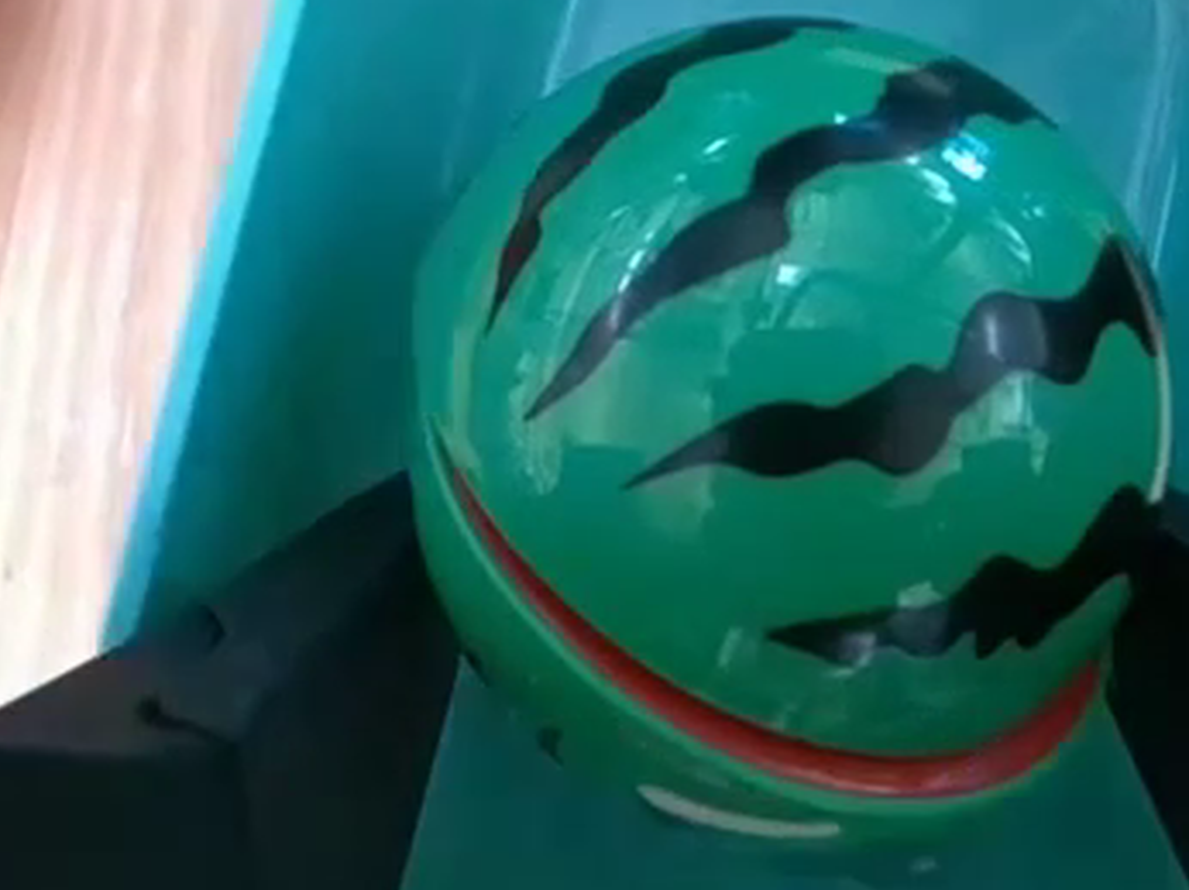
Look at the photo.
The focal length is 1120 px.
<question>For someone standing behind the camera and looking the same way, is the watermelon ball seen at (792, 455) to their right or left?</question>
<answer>Right.</answer>
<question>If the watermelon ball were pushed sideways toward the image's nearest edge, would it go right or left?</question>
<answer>Right.</answer>
